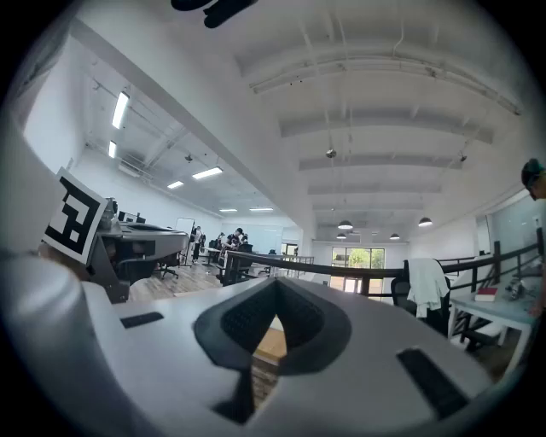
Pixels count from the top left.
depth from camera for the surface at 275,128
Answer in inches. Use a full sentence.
The camera is separated from the surface at 275,128 by 96 in.

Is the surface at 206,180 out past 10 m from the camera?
no

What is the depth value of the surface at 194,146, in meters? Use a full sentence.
The distance from the camera to the surface at 194,146 is 3.10 m.

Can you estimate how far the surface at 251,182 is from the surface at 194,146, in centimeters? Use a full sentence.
The actual distance between the surface at 194,146 and the surface at 251,182 is close to 259 cm.

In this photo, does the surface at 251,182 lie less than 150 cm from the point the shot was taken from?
no

